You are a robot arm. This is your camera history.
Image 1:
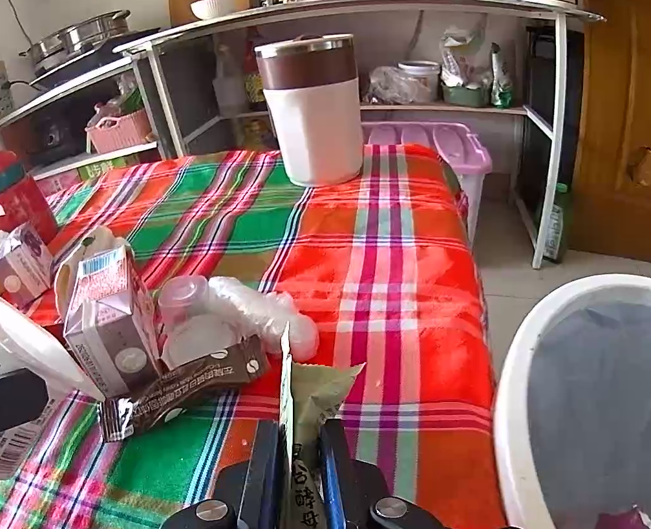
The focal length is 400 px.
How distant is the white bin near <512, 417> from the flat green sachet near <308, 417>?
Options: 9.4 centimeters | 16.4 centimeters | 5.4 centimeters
9.4 centimeters

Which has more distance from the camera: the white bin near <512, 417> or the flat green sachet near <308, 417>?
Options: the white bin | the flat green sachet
the white bin

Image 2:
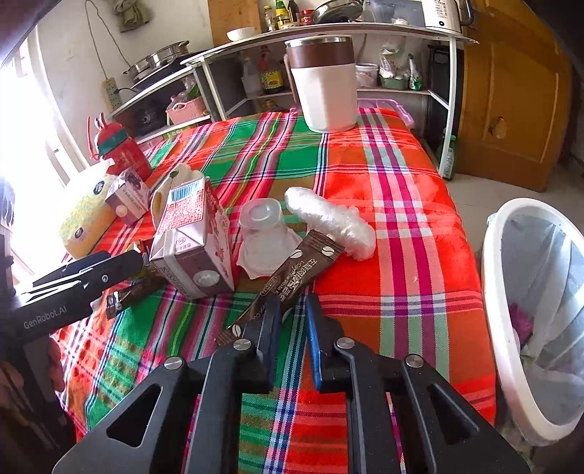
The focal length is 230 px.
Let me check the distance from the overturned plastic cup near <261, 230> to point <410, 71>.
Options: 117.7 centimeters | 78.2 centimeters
117.7 centimeters

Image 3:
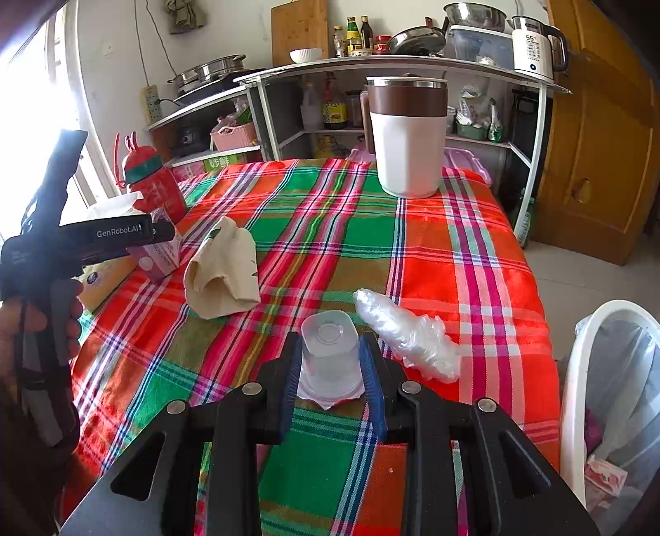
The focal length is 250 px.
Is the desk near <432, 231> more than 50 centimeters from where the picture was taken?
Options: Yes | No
No

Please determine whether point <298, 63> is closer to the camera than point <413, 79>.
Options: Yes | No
No

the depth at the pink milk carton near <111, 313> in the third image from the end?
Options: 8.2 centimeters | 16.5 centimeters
16.5 centimeters

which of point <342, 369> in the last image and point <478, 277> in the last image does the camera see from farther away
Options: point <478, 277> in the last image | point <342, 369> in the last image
point <478, 277> in the last image

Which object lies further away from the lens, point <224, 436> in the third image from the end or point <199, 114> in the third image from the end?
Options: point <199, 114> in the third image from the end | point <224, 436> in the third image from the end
point <199, 114> in the third image from the end

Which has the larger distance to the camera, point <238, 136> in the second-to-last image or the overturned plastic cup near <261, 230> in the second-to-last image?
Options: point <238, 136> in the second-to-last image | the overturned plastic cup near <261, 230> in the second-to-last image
point <238, 136> in the second-to-last image

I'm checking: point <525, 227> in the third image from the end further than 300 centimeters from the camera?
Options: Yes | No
No

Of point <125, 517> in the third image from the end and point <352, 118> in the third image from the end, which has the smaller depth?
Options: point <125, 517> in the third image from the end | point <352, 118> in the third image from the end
point <125, 517> in the third image from the end

